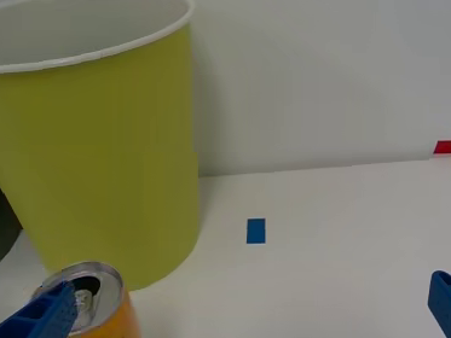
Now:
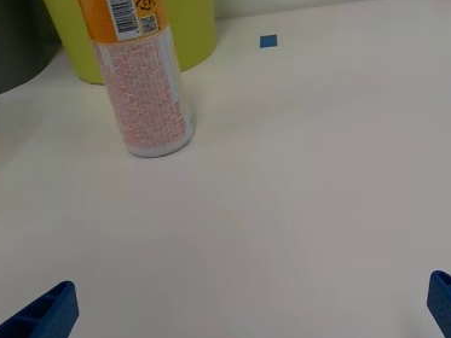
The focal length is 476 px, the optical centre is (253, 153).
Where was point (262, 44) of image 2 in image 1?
[249, 234]
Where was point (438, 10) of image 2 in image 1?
[436, 197]
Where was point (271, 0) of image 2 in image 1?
[261, 157]
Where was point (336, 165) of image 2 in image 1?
out of view
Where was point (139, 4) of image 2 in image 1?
out of view
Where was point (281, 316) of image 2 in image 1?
out of view
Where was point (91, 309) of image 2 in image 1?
out of view
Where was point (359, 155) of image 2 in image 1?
out of view
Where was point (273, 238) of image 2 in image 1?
out of view
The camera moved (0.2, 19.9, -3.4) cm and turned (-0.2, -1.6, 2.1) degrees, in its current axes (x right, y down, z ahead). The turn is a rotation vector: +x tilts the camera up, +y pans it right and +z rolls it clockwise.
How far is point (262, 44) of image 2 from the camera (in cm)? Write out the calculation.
Match in image 1: (249, 234)
Lens distortion: small
Corrected for the turn = (249, 234) rotated by (0.2, 1.6, -2.1) degrees = (265, 232)
Shift in y = 232 − 44 = 188 px
Pixels from centre = 232 − 153 = 79 px
Depth = (focal length × move down − pixels from centre × move ahead) ÷ shift = (476 × 19.9 − 79 × (-3.4)) ÷ 188 = (9472.4 − (-268.6)) ÷ 188 = 9741 ÷ 188 = 51.8 cm
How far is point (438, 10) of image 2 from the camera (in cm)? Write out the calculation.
Match in image 1: (436, 197)
Lens distortion: small
Corrected for the turn = (436, 197) rotated by (0.2, 1.6, -2.1) degrees = (453, 189)
Shift in y = 189 − 10 = 179 px
Pixels from centre = 189 − 153 = 36 px
Depth = (focal length × move down − pixels from centre × move ahead) ÷ shift = (476 × 19.9 − 36 × (-3.4)) ÷ 179 = (9472.4 − (-122.4)) ÷ 179 = 9594.8 ÷ 179 = 53.6 cm
